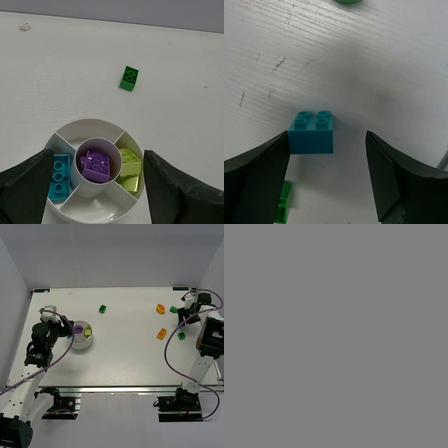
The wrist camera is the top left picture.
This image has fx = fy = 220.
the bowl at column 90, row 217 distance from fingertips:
23.4 centimetres
